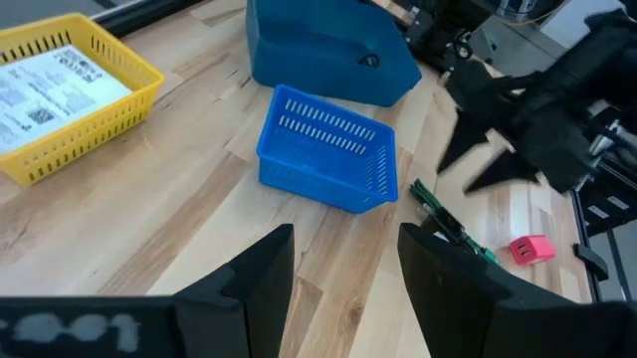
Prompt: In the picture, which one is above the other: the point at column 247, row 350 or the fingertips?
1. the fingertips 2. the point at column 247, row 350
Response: 1

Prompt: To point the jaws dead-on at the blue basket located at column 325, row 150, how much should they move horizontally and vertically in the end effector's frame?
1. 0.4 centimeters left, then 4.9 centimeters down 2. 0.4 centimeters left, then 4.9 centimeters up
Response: 1

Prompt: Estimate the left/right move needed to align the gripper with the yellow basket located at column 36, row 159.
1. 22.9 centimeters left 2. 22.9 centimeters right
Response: 1

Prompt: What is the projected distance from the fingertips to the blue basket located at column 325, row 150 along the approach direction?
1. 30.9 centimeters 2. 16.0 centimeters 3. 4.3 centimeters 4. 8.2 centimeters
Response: 1

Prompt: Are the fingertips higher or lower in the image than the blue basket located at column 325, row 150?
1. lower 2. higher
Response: 1

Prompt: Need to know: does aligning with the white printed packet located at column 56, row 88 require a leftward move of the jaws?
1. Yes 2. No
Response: 1

